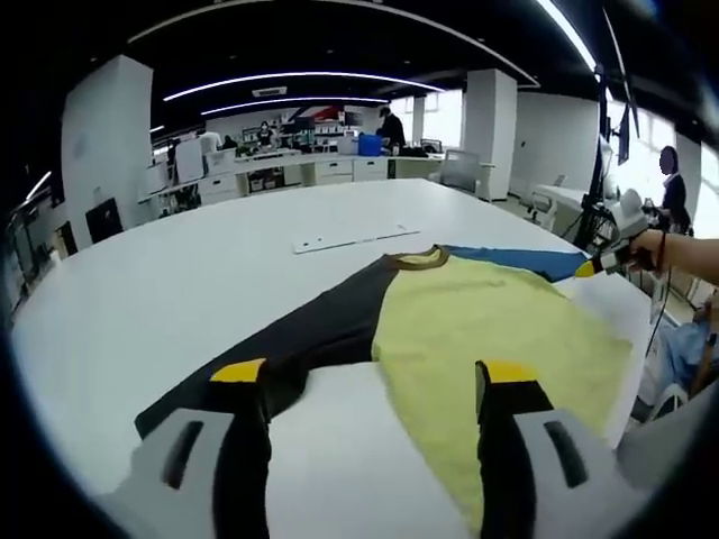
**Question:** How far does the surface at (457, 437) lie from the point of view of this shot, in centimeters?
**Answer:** 15.9 cm

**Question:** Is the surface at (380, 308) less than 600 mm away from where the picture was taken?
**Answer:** yes

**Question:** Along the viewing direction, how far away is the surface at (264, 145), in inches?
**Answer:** 189.5 in

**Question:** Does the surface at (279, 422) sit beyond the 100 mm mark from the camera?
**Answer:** yes

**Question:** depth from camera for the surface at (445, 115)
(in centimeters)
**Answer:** 470.4 cm

